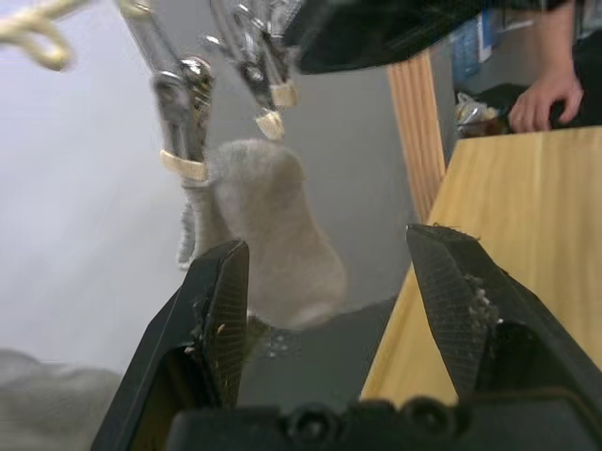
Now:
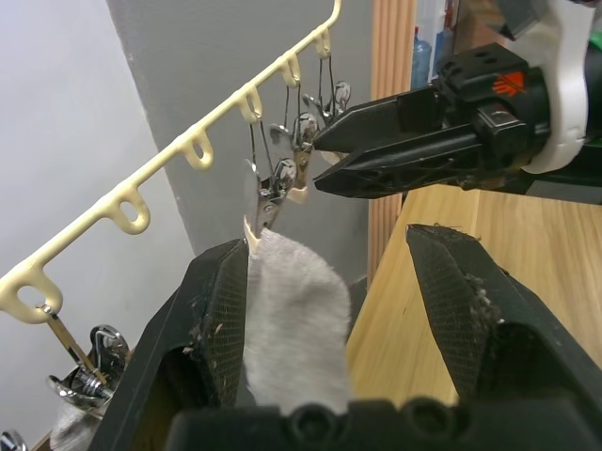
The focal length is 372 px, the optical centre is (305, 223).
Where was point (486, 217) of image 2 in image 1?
[555, 160]
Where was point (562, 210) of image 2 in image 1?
out of view
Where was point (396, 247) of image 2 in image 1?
[444, 211]
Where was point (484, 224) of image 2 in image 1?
[553, 167]
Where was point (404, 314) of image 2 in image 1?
hidden
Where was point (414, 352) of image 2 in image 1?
hidden
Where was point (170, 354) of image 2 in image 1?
on the gripper
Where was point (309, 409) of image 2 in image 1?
on the gripper
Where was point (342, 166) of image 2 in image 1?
moved
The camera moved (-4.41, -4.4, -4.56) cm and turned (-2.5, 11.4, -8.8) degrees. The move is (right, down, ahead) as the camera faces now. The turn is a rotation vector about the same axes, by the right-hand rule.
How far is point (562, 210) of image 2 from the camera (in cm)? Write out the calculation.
Same point in image 1: out of view, so can't triangulate
Depth: about 48.7 cm
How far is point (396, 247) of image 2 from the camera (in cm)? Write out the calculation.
Same point in image 1: (444, 211)
Lens distortion: small
With the camera's turn undone = (444, 211) rotated by (2.5, -11.4, 8.8) degrees = (366, 211)
Disparity in y = 211 - 247 = -36 px
Pixels from centre = 211 - 223 = -12 px
Depth = (focal length * move down - pixels from centre * move ahead) / disparity = (372 * (-4.4) - (-12) * (-4.56)) / (-36) = (-1636.8 - 54.72) / (-36) = -1691.52 / (-36) = 47.0 cm
